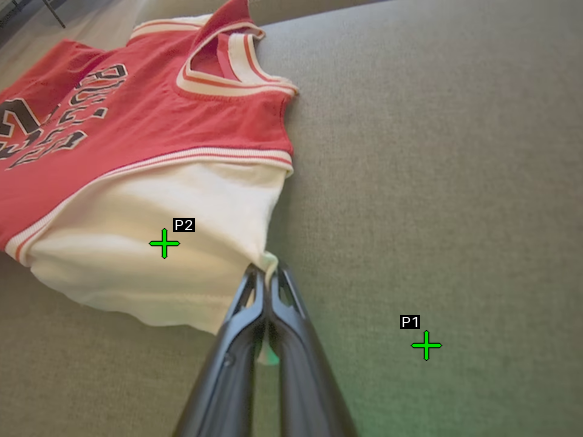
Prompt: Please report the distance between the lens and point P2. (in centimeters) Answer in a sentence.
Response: It's 13.1 cm away.

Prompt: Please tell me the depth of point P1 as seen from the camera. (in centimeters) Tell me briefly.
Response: Approximately 12.7 cm.

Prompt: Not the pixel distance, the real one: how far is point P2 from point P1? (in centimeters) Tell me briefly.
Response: Somewhere around 11.8 cm.

